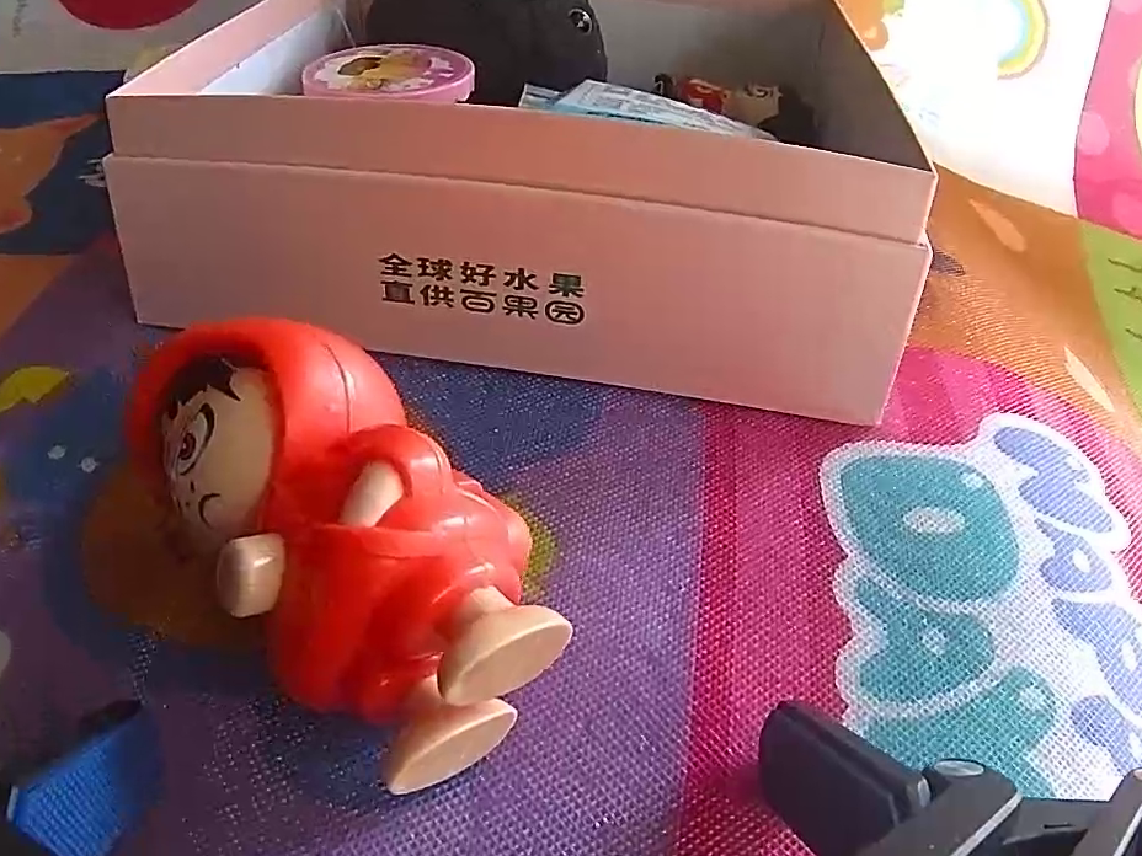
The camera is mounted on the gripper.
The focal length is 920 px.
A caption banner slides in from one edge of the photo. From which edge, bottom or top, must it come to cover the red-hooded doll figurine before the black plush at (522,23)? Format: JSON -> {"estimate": "bottom"}
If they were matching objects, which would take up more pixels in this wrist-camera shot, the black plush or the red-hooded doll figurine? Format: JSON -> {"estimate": "the red-hooded doll figurine"}
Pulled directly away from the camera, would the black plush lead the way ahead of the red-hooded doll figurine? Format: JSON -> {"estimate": "yes"}
